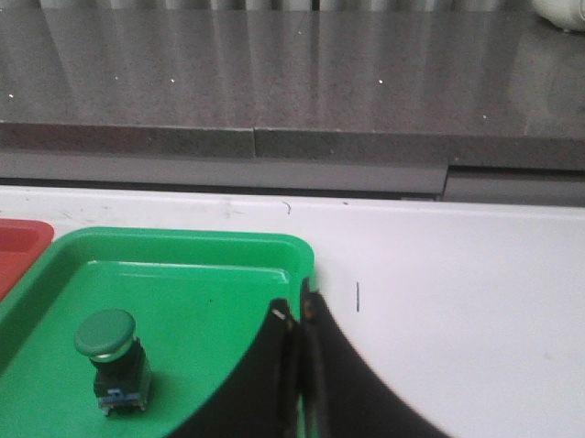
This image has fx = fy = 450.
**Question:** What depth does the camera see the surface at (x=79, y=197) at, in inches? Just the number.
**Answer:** 22.5

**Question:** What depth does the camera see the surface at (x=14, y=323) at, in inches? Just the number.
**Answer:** 14.8

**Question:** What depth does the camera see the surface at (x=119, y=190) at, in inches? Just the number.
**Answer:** 23.1

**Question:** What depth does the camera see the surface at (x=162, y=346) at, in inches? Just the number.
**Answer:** 14.9

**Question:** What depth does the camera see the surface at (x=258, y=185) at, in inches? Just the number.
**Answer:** 22.5

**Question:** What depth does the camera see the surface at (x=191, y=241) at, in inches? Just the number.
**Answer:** 17.7

